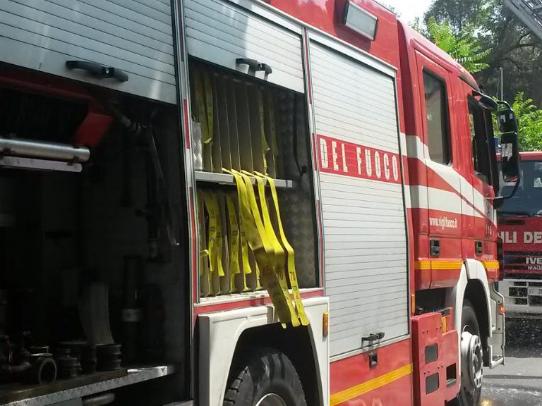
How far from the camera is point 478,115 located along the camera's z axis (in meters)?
7.97

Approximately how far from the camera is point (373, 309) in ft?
17.3

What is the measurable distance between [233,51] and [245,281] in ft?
3.63

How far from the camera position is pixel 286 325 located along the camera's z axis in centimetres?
411

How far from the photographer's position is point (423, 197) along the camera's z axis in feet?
20.3

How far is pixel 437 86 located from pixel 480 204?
139 centimetres

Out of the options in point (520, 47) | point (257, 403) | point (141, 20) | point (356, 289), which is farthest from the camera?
point (520, 47)

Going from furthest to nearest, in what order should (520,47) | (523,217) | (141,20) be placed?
(520,47) > (523,217) > (141,20)

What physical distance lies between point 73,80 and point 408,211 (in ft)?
11.4

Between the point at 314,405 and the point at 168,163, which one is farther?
the point at 314,405

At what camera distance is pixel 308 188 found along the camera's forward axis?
4514 millimetres

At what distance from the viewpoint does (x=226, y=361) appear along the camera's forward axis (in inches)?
144

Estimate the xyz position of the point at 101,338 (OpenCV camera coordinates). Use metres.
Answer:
(-0.71, 0.57, 3.58)

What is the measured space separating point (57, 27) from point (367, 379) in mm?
3120

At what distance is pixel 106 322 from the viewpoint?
3632mm

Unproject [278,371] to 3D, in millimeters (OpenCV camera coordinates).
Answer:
(36, 817, 4127)

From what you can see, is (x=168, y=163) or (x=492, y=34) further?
(x=492, y=34)

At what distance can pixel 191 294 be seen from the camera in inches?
138

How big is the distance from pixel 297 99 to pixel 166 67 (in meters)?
1.27

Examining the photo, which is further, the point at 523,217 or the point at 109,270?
the point at 523,217

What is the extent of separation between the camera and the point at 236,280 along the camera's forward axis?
4.11 metres

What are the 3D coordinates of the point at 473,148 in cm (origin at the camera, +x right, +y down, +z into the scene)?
(187, -50, 793)

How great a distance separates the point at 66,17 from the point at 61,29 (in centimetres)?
6
